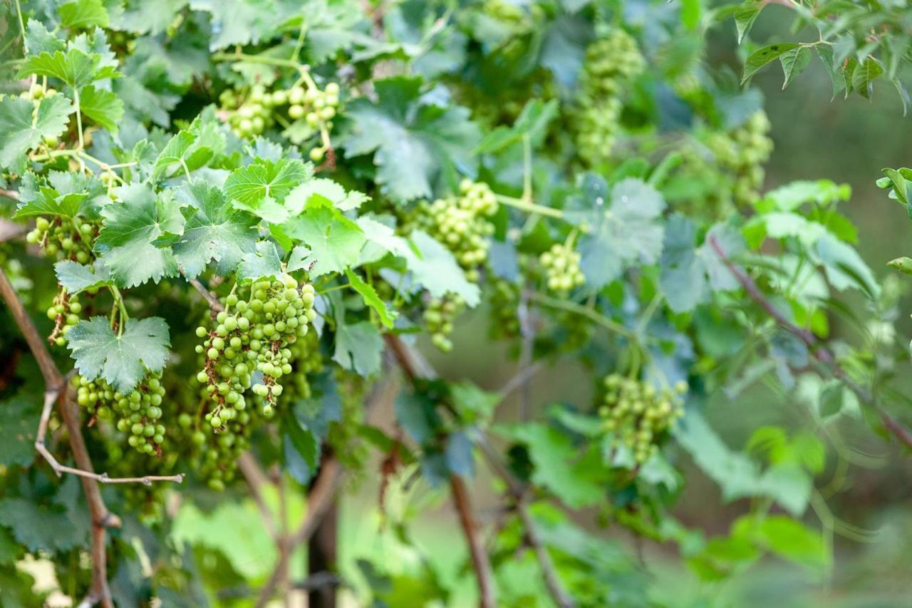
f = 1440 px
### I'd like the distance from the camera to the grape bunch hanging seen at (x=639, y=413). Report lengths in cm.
The camera is separated from the grape bunch hanging seen at (x=639, y=413) by 164.5 centimeters.

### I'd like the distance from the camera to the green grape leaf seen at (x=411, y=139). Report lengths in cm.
The camera is separated from the green grape leaf seen at (x=411, y=139) by 153.9 centimeters.

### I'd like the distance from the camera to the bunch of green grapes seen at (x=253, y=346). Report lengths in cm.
The camera is separated from the bunch of green grapes seen at (x=253, y=346) by 118.3 centimeters.

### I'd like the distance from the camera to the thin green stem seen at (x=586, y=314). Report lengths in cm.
The camera is separated from the thin green stem seen at (x=586, y=314) by 174.8 centimeters.

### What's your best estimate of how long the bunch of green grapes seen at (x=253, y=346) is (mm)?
The longest measurement of the bunch of green grapes seen at (x=253, y=346) is around 138 millimeters.

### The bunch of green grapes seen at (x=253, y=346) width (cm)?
To grasp the bunch of green grapes seen at (x=253, y=346), the gripper must open about 8.3 centimeters.

